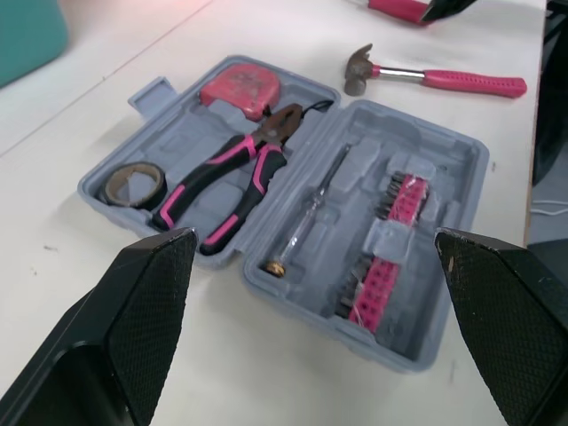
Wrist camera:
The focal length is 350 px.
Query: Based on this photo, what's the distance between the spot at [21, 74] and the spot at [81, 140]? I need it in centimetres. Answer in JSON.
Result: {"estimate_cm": 11.3}
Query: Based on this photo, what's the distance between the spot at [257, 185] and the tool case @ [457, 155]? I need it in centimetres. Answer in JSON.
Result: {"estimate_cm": 16.9}
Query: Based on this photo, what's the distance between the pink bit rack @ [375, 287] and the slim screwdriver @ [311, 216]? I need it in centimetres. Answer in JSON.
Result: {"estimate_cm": 6.4}
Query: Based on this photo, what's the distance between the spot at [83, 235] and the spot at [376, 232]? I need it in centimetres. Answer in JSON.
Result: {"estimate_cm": 19.8}
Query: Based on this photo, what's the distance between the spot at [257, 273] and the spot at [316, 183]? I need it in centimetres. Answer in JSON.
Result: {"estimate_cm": 8.3}
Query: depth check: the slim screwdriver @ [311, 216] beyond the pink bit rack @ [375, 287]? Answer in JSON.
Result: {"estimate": true}
